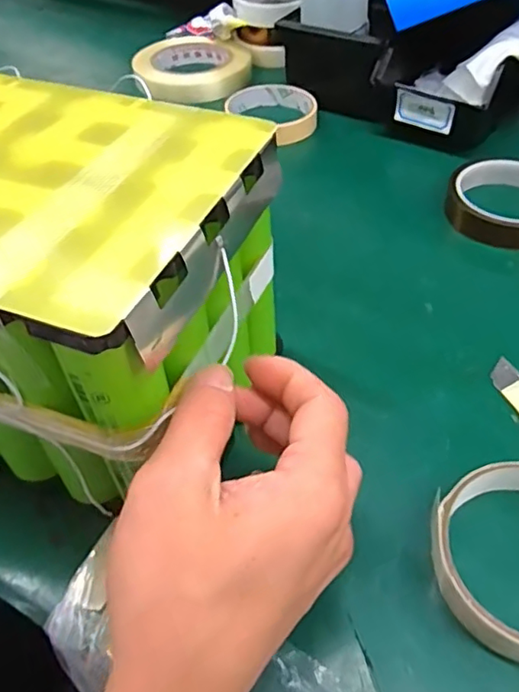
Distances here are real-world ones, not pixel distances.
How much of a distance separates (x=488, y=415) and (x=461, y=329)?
6.9 cm

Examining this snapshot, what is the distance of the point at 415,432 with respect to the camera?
30.4 cm

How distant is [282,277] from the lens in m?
0.402

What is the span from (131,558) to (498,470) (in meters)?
0.178

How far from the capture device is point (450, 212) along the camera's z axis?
1.429ft

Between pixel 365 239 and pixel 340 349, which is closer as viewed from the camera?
pixel 340 349

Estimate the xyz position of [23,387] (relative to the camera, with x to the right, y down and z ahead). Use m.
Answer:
(-0.087, 0.015, 0.219)

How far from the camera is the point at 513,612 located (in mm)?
243

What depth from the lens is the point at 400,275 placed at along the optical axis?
0.401 metres

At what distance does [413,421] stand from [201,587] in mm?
174

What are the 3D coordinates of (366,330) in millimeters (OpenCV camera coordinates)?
(69, -10, 366)

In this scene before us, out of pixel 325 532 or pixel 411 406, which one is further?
pixel 411 406

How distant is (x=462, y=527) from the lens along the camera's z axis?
0.893 feet

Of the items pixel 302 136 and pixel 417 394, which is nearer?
pixel 417 394

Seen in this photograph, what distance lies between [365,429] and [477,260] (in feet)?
0.569

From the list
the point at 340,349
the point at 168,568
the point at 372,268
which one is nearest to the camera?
the point at 168,568

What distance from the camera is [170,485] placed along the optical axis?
0.179m

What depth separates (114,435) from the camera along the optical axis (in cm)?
21.7

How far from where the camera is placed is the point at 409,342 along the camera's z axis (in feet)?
1.166

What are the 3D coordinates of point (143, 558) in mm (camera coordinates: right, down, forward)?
(-34, 63, 173)

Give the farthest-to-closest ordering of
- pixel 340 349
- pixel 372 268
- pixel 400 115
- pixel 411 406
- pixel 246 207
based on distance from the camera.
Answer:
pixel 400 115
pixel 372 268
pixel 340 349
pixel 411 406
pixel 246 207

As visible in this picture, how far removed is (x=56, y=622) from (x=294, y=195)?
35.3 centimetres

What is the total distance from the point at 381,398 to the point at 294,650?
14.0cm
